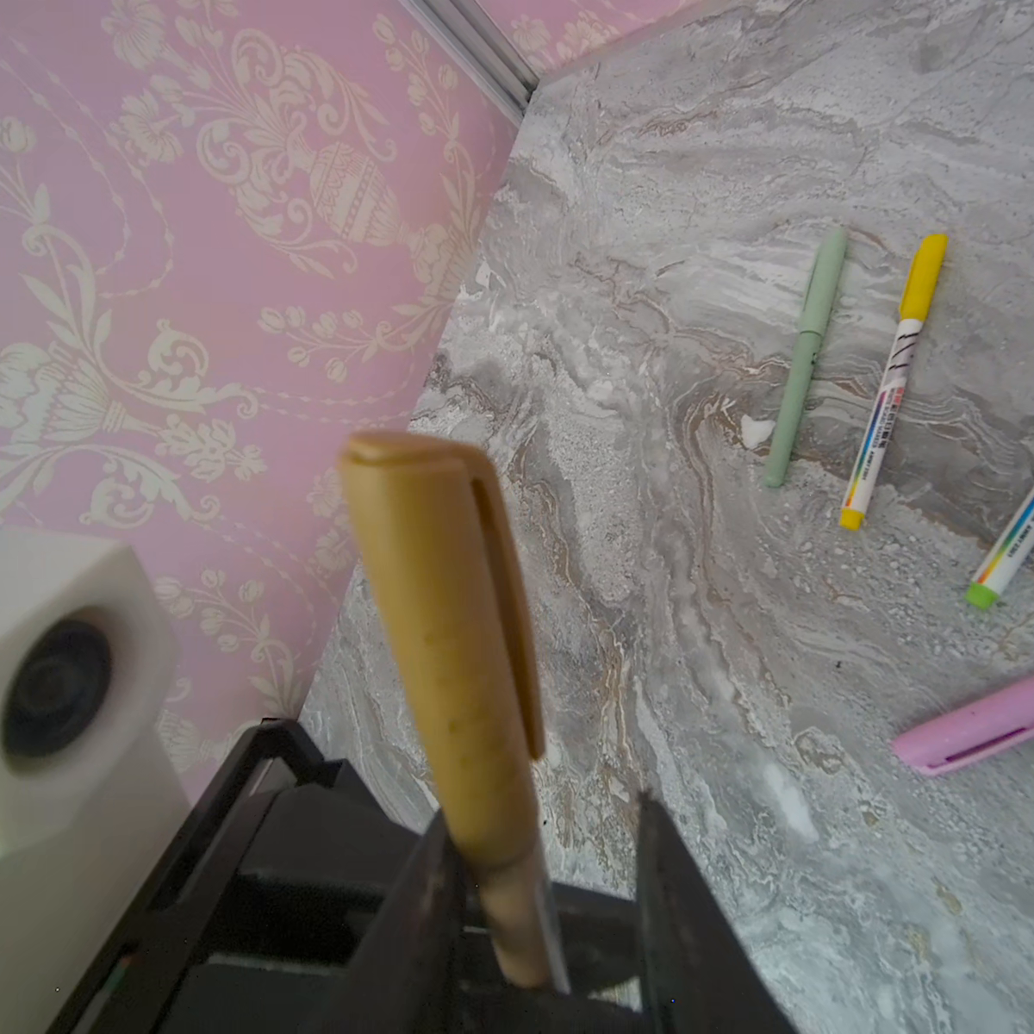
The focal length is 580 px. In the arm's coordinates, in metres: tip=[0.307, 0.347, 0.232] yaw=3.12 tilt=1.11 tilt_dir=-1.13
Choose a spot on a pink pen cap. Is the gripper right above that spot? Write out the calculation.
Pink pen cap: at (969, 734)
Spot straight below the gripper: (893, 819)
Gap right in the picture ≈ 0.035 m
Gap up in the picture ≈ 0.027 m
Picture right, in the arm's axes = (cos(yaw), sin(yaw)) = (cos(3.12), sin(3.12)) = (-1.000, 0.022)
Picture up, in the arm's axes = (-sin(yaw), cos(yaw)) = (-0.022, -1.000)
Move = gap right × picture right + gap up × picture up = 0.035 × (-1.000, 0.022) + 0.027 × (-0.022, -1.000) = (-0.036, -0.026) m
Target = tip + move = (0.307, 0.347) + (-0.036, -0.026) = (0.271, 0.321) m
Length of the move = √((-0.036)² + (-0.026)²) = 0.044 m
Lined up (within 0.02 m)? 0.044 ≥ 0.02, so no
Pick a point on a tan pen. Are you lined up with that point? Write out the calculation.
Tan pen: at (476, 708)
Spot straight below the gripper: (893, 819)
Gap right in the picture ≈ 0.020 m (measured parallel to the ground, though from here the point appears left of the landing spot)
Gap up in the picture ≈ 0.012 m
Picture right, in the arm's axes = (cos(yaw), sin(yaw)) = (cos(3.12), sin(3.12)) = (-1.000, 0.022)
Picture up, in the arm's axes = (-sin(yaw), cos(yaw)) = (-0.022, -1.000)
Move = gap right × picture right + gap up × picture up = 0.020 × (-1.000, 0.022) + 0.012 × (-0.022, -1.000) = (-0.020, -0.012) m
Target = tip + move = (0.307, 0.347) + (-0.020, -0.012) = (0.287, 0.335) m
Length of the move = √((-0.020)² + (-0.012)²) = 0.023 m
Lined up (within 0.02 m)? 0.023 ≥ 0.02, so no
